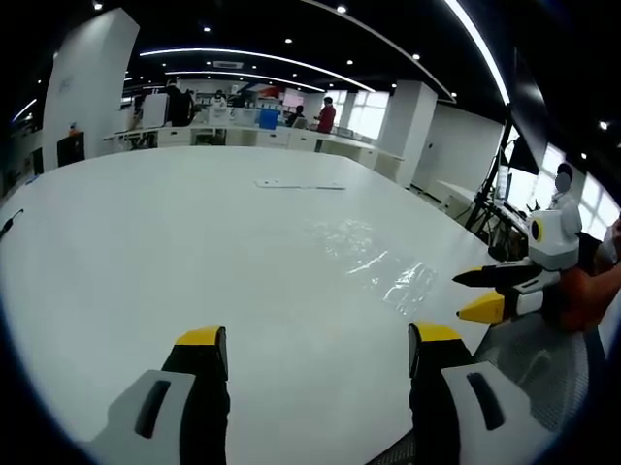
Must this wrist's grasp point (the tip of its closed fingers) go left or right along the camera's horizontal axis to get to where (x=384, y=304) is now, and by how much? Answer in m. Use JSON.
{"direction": "right", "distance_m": 0.100}

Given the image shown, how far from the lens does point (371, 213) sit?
55.0cm

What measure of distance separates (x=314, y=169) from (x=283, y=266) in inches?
24.05

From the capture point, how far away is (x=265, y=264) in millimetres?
289

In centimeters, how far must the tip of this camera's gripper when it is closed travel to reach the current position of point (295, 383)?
9.5

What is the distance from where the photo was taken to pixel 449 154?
3925mm

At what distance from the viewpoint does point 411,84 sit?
3276mm

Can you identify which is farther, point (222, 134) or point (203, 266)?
point (222, 134)

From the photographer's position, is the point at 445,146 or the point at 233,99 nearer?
the point at 445,146

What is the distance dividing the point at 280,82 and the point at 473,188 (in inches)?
257.45

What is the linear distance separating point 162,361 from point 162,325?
44 mm

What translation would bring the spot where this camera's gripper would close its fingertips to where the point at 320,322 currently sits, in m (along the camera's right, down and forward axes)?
(0.008, 0.051, 0.103)

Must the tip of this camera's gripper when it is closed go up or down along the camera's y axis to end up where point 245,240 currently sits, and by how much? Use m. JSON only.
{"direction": "up", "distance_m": 0.042}

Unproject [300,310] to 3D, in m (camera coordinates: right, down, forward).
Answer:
(-0.019, 0.090, 0.235)

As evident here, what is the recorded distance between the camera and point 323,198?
0.566m

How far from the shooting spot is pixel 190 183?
1.527ft

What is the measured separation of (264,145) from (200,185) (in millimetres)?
1948

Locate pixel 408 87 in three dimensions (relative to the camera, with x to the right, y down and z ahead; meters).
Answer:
(2.066, -3.294, 3.359)

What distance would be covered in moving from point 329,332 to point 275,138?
2.364 meters

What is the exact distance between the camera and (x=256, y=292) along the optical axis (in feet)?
0.795

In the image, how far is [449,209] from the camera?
2.122 m

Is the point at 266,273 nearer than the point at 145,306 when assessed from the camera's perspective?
No

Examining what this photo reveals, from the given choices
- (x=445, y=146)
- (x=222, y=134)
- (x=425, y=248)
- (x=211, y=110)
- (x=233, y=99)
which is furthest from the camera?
(x=233, y=99)

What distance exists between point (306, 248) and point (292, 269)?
0.062 metres

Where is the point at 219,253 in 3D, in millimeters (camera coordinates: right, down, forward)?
(-144, 27, 285)

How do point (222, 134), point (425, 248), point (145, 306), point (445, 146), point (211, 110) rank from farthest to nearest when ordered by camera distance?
point (445, 146) > point (222, 134) > point (211, 110) > point (425, 248) > point (145, 306)

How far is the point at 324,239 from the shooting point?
1.258 ft
